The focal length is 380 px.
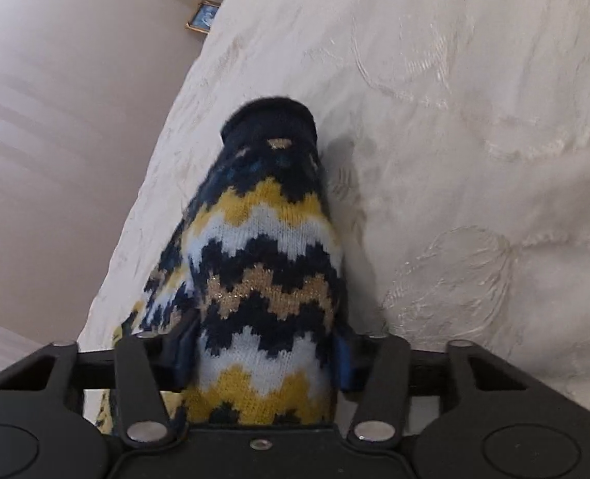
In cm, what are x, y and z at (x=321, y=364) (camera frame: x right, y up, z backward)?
(0.8, -3.7, -11.0)

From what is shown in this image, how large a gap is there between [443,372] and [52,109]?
143.1cm

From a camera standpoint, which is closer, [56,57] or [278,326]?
[278,326]

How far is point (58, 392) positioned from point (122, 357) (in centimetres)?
2.0

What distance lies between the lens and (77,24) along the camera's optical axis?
1104 millimetres

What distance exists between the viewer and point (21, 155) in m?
1.064

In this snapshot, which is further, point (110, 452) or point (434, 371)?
point (434, 371)

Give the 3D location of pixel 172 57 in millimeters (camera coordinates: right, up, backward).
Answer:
(-456, 694, -1299)

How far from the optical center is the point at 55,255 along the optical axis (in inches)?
45.14

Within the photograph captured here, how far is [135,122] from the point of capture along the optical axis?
1.256 meters

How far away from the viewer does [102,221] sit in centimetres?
122.0

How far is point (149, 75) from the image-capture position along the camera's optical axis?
4.150 ft

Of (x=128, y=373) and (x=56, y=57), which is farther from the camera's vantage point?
(x=56, y=57)

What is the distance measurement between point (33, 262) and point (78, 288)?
19.1 centimetres

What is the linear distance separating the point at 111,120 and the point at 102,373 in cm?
135.4

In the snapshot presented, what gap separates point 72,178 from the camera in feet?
3.804

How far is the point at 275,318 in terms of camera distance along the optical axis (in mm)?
111
